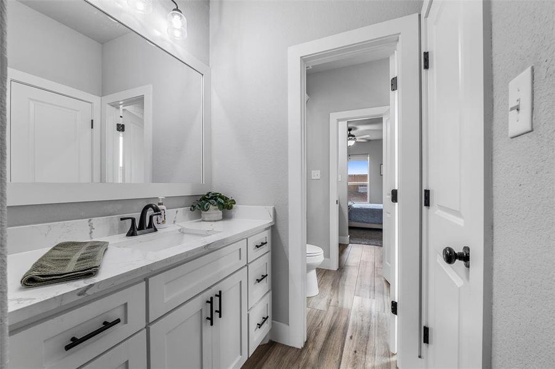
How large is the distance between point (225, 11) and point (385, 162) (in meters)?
2.11

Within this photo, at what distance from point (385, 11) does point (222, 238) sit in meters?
1.59

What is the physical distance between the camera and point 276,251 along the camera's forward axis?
1768 mm

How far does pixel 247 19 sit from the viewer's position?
1874 millimetres

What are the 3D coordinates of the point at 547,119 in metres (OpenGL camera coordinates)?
(0.42, 0.10, -0.39)

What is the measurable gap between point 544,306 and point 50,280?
1056 mm

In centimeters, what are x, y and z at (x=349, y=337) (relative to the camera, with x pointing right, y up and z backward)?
(51, -109, -177)

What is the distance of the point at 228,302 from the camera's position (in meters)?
1.27

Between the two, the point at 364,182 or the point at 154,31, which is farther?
the point at 364,182

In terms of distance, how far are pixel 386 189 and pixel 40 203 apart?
111 inches

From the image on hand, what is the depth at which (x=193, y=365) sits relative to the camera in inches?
41.8

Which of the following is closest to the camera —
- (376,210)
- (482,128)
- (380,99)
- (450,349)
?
(482,128)

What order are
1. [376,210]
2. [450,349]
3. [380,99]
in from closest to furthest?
[450,349] < [380,99] < [376,210]

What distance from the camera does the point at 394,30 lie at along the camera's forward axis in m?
1.42

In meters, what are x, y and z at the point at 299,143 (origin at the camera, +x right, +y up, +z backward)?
(0.14, 0.27, -1.67)

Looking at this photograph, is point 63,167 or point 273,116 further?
point 273,116

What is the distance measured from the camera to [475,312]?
67 centimetres

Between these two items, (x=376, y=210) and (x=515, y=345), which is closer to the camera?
(x=515, y=345)

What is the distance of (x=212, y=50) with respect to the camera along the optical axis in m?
2.03

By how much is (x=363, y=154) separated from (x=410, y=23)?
22.5 feet

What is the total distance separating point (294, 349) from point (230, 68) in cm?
209

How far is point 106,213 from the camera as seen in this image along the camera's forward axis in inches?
51.8

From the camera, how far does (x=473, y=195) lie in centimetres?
70
